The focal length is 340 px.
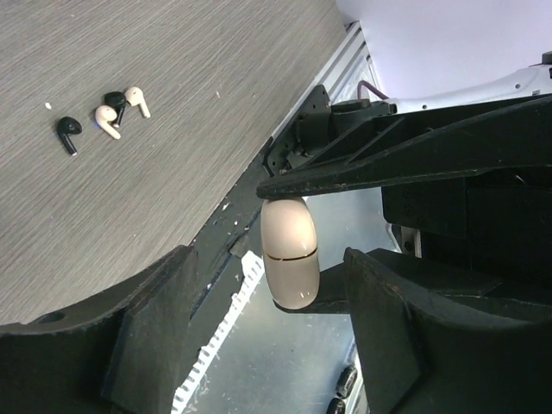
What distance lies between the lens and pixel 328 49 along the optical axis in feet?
1.951

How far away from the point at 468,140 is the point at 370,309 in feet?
0.228

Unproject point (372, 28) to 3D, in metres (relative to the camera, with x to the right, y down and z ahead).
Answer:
(0.190, -0.359, 0.670)

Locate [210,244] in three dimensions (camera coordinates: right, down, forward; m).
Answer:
(-0.080, 0.043, 0.407)

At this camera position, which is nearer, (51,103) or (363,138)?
(363,138)

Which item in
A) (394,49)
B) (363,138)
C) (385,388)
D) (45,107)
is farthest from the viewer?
(394,49)

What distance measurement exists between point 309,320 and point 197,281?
0.847 feet

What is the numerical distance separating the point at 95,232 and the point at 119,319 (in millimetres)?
266

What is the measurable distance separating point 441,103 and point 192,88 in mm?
311

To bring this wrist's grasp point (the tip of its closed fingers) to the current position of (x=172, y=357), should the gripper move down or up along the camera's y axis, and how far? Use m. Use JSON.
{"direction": "down", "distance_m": 0.031}

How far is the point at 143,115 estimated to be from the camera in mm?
335

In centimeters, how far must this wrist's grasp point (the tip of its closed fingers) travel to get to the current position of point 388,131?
7.8

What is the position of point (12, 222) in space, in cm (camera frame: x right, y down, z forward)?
(-20.4, 1.0, 25.8)

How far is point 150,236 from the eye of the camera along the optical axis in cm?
34.8

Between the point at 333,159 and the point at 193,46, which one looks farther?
the point at 193,46

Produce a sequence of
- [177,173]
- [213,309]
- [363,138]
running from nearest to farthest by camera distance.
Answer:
1. [363,138]
2. [177,173]
3. [213,309]

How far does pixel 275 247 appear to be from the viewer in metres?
0.127

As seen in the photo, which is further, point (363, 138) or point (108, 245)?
point (108, 245)

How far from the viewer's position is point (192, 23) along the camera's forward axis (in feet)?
1.235

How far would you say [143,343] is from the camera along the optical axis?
8.6 cm

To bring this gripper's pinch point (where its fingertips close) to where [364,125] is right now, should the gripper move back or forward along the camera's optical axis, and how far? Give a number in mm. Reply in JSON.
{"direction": "forward", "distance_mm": 30}

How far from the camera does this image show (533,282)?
0.135 meters

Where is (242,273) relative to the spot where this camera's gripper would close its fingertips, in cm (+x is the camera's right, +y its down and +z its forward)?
(-4.2, 6.8, 29.9)

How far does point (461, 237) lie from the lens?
15.7cm

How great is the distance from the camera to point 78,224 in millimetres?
295

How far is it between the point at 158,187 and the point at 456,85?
62.3 cm

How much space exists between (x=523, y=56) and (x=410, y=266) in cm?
64.2
